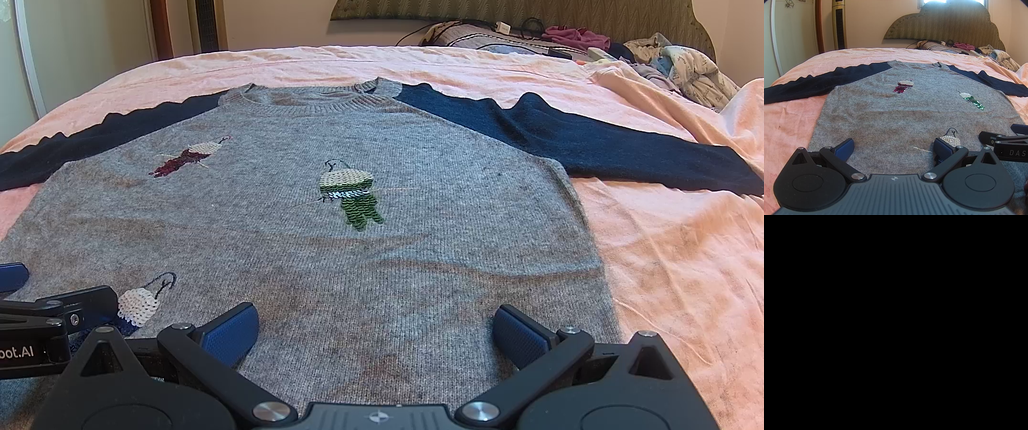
is the spot at pixel (924, 148) nearer to camera compared to the grey sweater located at (896, 115)
Yes.

is the bed located at (789, 124) nearer to camera compared to the spot at pixel (830, 27)
Yes.

is the spot at pixel (879, 165) nearer to camera compared to the spot at pixel (874, 52)
Yes.

is the spot at pixel (837, 72) nearer to camera compared to the spot at pixel (811, 70)
Yes.

Camera-to-spot at pixel (820, 51) range? No need to be exact. Tell me briefly.
Estimated at 113 centimeters.

